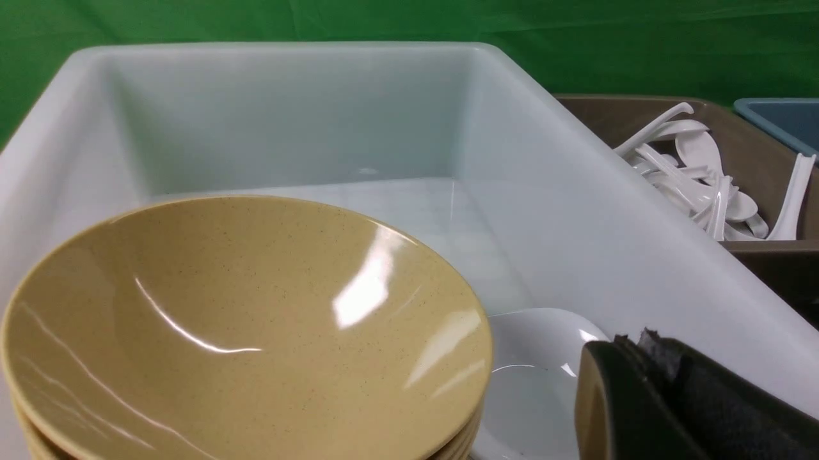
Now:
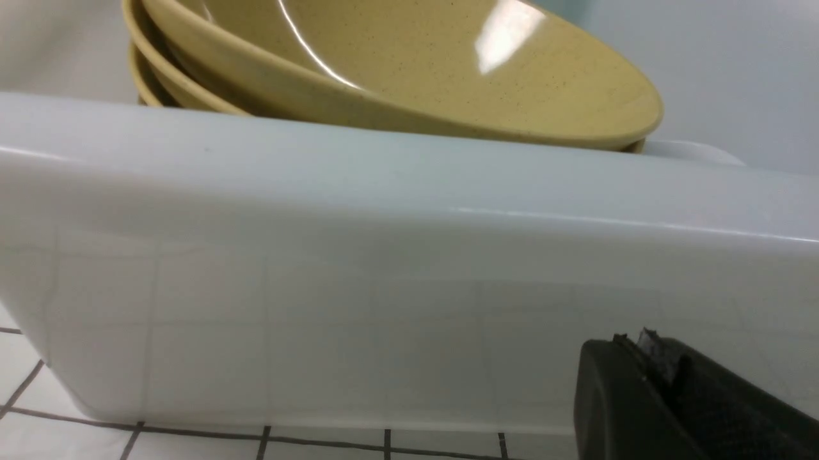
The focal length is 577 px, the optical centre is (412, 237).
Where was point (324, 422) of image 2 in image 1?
out of view
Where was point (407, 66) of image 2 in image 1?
[290, 296]
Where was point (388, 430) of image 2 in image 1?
out of view
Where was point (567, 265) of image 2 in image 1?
out of view
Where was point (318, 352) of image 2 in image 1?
out of view
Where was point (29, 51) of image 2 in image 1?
out of view
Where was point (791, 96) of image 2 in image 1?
[617, 266]
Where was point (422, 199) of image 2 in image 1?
out of view
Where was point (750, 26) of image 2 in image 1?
[579, 197]
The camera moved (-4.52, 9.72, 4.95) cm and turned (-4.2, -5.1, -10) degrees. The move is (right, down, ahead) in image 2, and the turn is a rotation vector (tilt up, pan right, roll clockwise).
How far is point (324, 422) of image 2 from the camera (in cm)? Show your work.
Match in image 1: out of view, so can't triangulate
Depth by eye ≈ 22.7 cm
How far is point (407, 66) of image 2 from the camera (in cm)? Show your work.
Match in image 1: (290, 296)
Lens distortion: small
Without the rotation = (290, 296) rotated by (4.2, 5.1, 10) degrees = (338, 236)
Parallax in y = 236 - 66 = 170 px
Pixels from centre = 236 - 237 = -1 px
Depth = (focal length * move down - pixels from centre * move ahead) / parallax = (577 * 9.72 - (-1) * 4.95) / 170 = (5608.44 - (-4.95)) / 170 = 5613.39 / 170 = 33.0 cm
